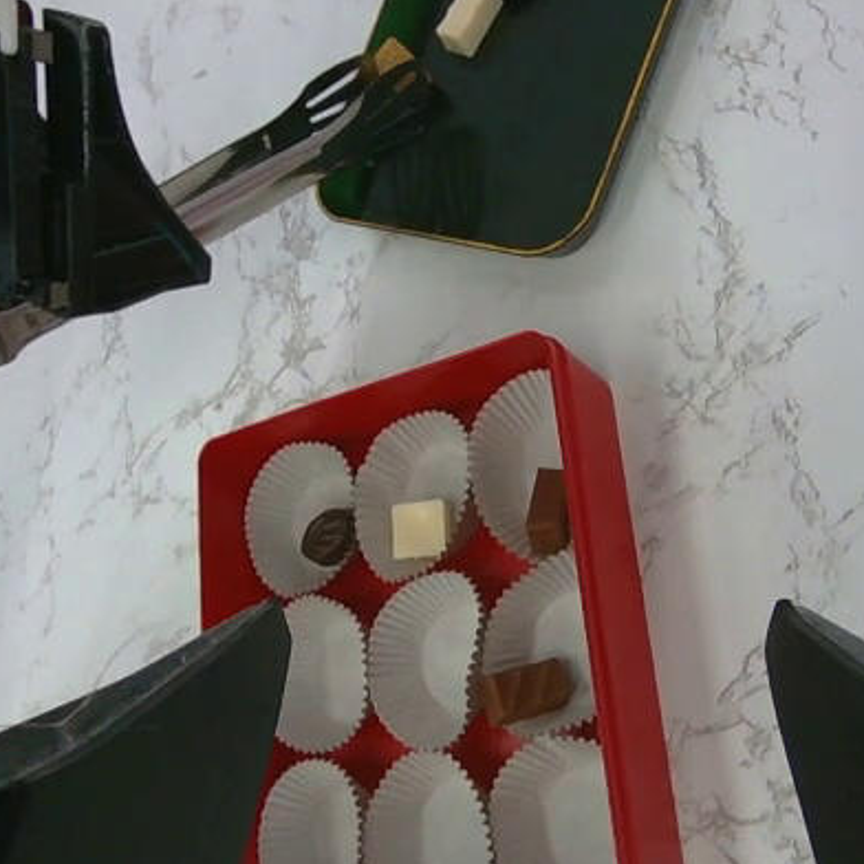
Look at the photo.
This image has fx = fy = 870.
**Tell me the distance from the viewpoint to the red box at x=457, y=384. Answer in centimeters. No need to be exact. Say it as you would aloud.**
forty centimetres

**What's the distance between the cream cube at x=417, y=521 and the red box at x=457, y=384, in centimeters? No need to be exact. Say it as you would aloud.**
seven centimetres

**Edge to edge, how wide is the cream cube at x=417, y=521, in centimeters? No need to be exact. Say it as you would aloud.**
three centimetres

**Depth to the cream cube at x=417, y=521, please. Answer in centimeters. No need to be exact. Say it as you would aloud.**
forty-two centimetres

